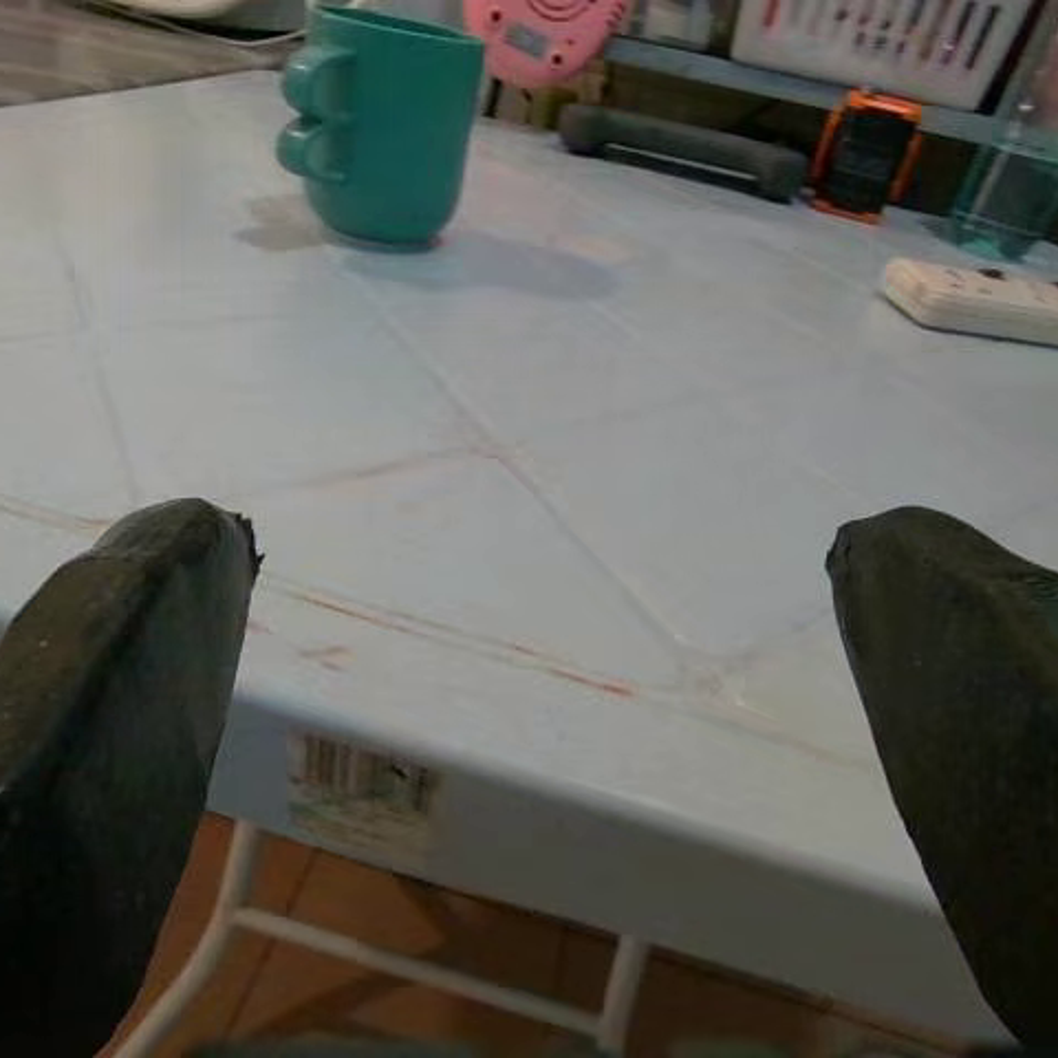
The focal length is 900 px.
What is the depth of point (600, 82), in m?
0.815
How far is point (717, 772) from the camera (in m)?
0.187
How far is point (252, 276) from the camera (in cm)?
37.4
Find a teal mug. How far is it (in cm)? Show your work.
Pixel: (389, 122)
Endpoints: (294, 111), (467, 145)
Size in pixels = sqrt((467 - 294)^2 + (145 - 111)^2) = 176 px
Real size: about 7.9 cm
Depth = focal length * real size / size in pixels = 900 * 7.9 / 176 = 40.4 cm
